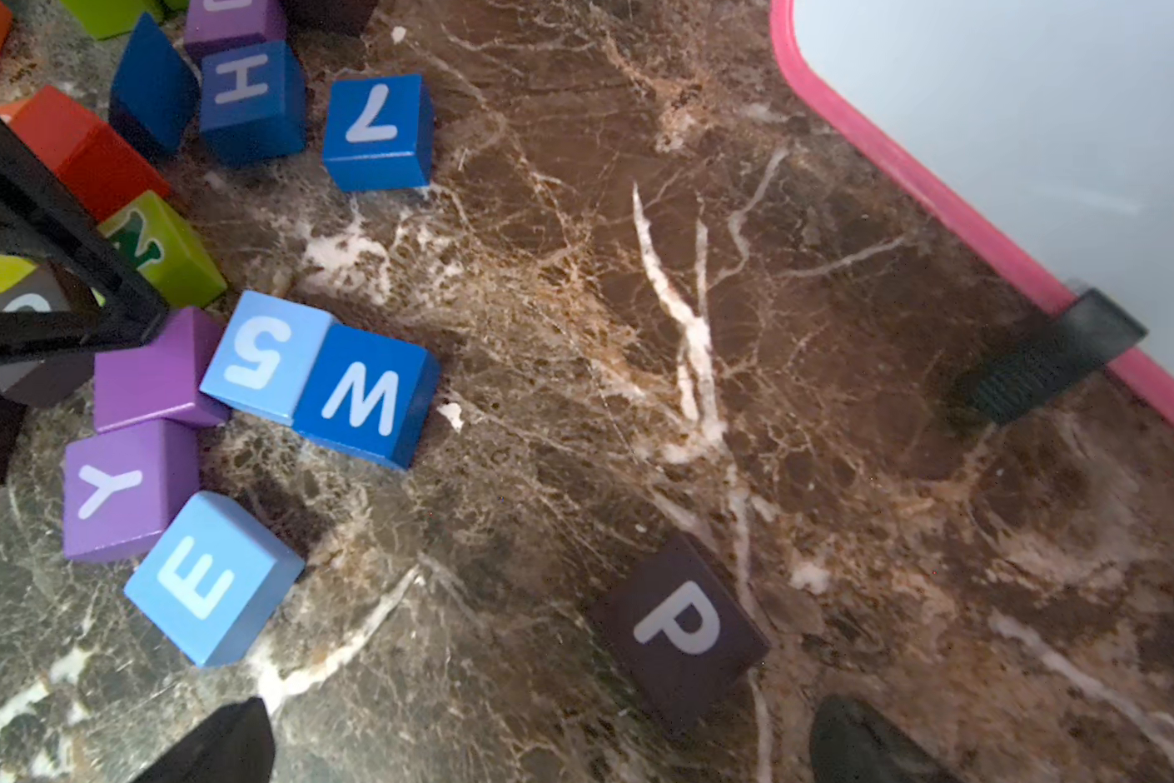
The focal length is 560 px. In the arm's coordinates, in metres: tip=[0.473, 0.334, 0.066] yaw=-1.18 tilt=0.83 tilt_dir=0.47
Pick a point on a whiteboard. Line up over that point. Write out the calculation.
Whiteboard: at (1081, 118)
Going straight down, the gripper lands at: (549, 707)
Offset right in the picture: about 0.112 m
Offset up in the picture: about 0.107 m
Picture right, in the arm's axes = (cos(yaw), sin(yaw)) = (cos(-1.18), sin(-1.18)) = (0.381, -0.925)
Picture up, in the arm's axes = (-sin(yaw), cos(yaw)) = (0.925, 0.381)
Move = offset right * picture right + offset up * picture up = 0.112 * (0.381, -0.925) + 0.107 * (0.925, 0.381) = (0.142, -0.063) m
New position = tip + move = (0.473, 0.334) + (0.142, -0.063) = (0.615, 0.271) m
Distance to move = sqrt(0.142^2 + (-0.063)^2) = 0.155 m
Lined up to begin with (within 0.02 m)? 0.155 >= 0.02, so no
